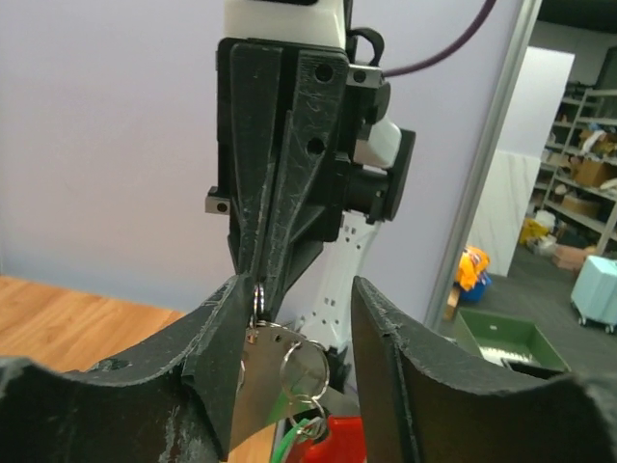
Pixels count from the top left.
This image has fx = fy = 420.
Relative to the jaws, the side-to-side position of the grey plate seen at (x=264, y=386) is 0.013 metres left.
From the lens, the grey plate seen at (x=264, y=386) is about 0.158 metres away.
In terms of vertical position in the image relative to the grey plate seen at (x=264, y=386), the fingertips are further up.
